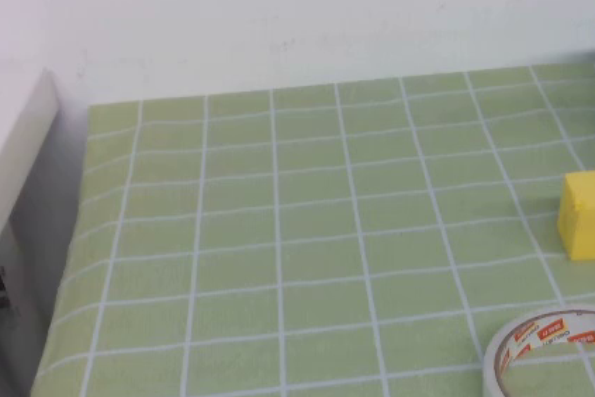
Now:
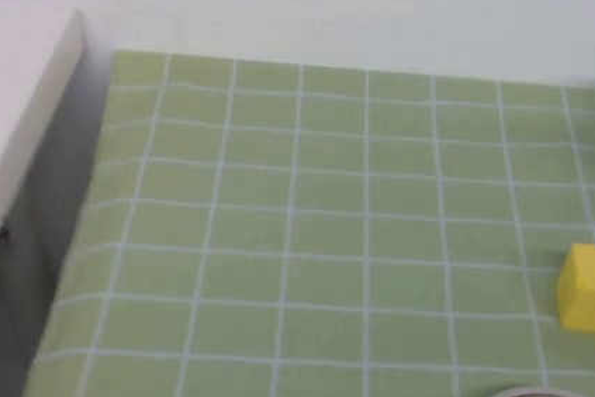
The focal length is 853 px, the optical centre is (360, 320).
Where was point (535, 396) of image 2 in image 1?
[554, 314]
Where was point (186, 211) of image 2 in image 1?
[172, 224]
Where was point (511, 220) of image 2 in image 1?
[500, 179]
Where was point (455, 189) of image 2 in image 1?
[439, 164]
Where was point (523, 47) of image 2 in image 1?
[483, 32]
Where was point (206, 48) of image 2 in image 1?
[175, 89]
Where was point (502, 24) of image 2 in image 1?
[458, 12]
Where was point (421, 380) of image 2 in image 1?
[434, 328]
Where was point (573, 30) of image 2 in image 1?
[528, 5]
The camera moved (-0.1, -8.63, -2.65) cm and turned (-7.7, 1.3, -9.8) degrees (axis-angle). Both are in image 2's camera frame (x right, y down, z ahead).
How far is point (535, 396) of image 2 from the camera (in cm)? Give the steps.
Match in image 1: (554, 314)
Lens distortion: small
Corrected for the turn = (554, 314) rotated by (7.7, -1.3, 9.8) degrees = (543, 231)
Disparity in y = 231 - 396 = -165 px
Pixels from centre = 231 - 320 = -89 px
Depth = (focal length * move down - pixels from centre * move ahead) / disparity = (853 * (-8.63) - (-89) * (-2.65)) / (-165) = (-7361.39 - 235.85) / (-165) = -7597.24 / (-165) = 46.0 cm
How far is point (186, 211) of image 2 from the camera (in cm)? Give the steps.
Match in image 1: (172, 224)
Lens distortion: small
Corrected for the turn = (172, 224) rotated by (7.7, -1.3, 9.8) degrees = (176, 71)
Disparity in y = 71 - 211 = -140 px
Pixels from centre = 71 - 320 = -249 px
Depth = (focal length * move down - pixels from centre * move ahead) / disparity = (853 * (-8.63) - (-249) * (-2.65)) / (-140) = (-7361.39 - 659.85) / (-140) = -8021.24 / (-140) = 57.3 cm
